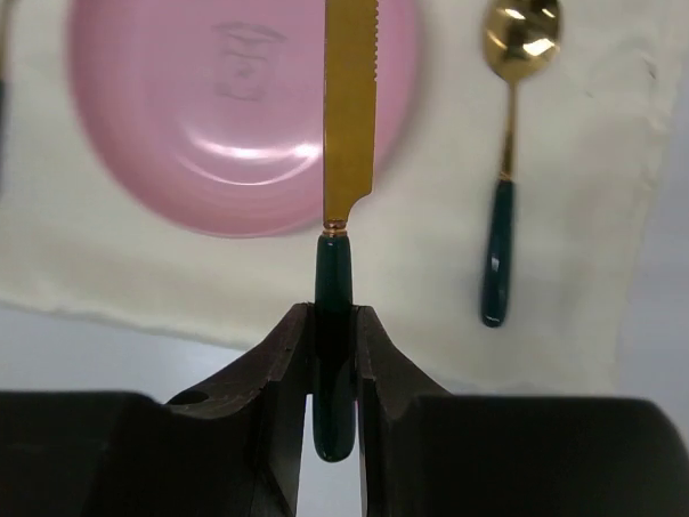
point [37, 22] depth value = 0.284 m.
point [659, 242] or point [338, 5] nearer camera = Point [338, 5].
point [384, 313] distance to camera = 0.273 m.
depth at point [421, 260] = 0.267 m.
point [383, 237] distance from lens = 0.269 m.
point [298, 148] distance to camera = 0.268 m.
